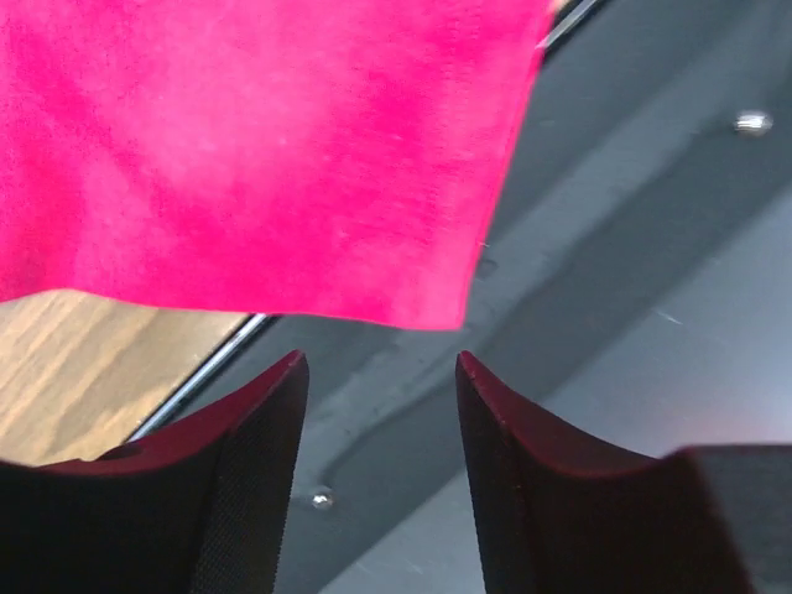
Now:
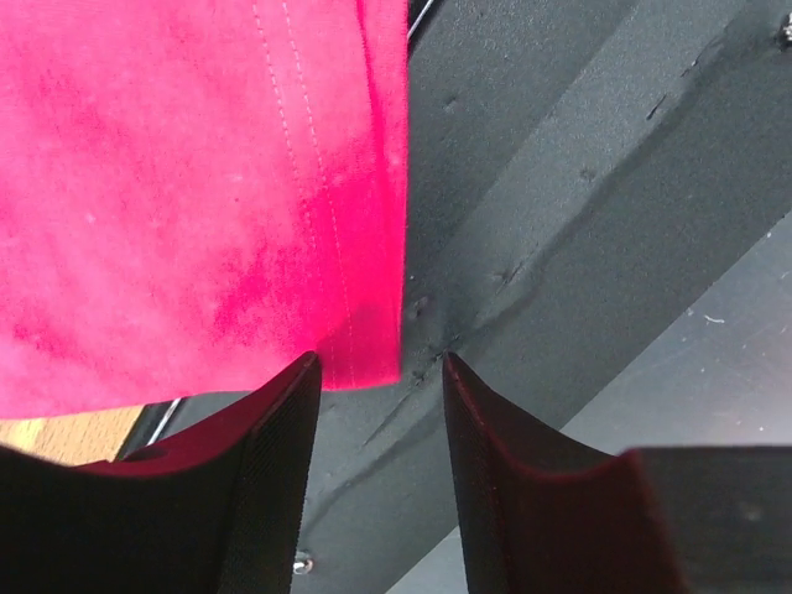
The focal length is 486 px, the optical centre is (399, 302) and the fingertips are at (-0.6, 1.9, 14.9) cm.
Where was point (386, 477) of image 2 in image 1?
[420, 418]
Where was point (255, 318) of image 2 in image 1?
[367, 254]
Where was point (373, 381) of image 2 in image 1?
[440, 325]
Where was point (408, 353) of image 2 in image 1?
[469, 307]
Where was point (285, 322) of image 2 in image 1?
[387, 262]
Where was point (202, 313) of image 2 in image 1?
[330, 239]
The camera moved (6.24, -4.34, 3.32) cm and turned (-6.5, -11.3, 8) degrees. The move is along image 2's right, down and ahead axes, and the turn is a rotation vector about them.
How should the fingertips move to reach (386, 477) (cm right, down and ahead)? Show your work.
Match in image 1: (420, 418)
Lens distortion: small
Corrected for the turn = (420, 418) rotated by (6.5, 11.3, -8) degrees = (529, 353)
Parallax in x = 529 - 386 = 143 px
Pixels from centre = 529 - 399 = 130 px
Depth = (focal length * move right - pixels from centre * move ahead) / parallax = (486 * 6.24 - 130 * 3.32) / 143 = (3032.64 - 431.6) / 143 = 2601.04 / 143 = 18.2 cm
Right of the camera = (x - centre x) * depth / focal length = (386 - 399) * 18.2 / 486 = -0.5 cm
Down from the camera = (y - centre y) * depth / focal length = (477 - 302) * 18.2 / 486 = 6.6 cm
From the fingertips = (right, down, depth) - fingertips = (-0.5, 6.6, 18.2) - (-0.6, 1.9, 14.9) = (0.1, 4.7, 3.3) cm
Would the fingertips close on that exact spot? no
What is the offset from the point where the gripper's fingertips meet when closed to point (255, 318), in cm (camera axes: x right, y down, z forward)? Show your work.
Match in image 1: (367, 254)
Lens distortion: small
Corrected for the turn = (367, 254) rotated by (6.5, 11.3, -8) degrees = (453, 195)
Parallax in x = 453 - 255 = 198 px
Pixels from centre = 453 - 399 = 54 px
Depth = (focal length * move right - pixels from centre * move ahead) / parallax = (486 * 6.24 - 54 * 3.32) / 198 = (3032.64 - 179.28) / 198 = 2853.36 / 198 = 14.4 cm
Right of the camera = (x - centre x) * depth / focal length = (255 - 399) * 14.4 / 486 = -4.3 cm
Down from the camera = (y - centre y) * depth / focal length = (318 - 302) * 14.4 / 486 = 0.5 cm
From the fingertips = (right, down, depth) - fingertips = (-4.3, 0.5, 14.4) - (-0.6, 1.9, 14.9) = (-3.7, -1.4, -0.5) cm
Would the fingertips close on that exact spot? maybe
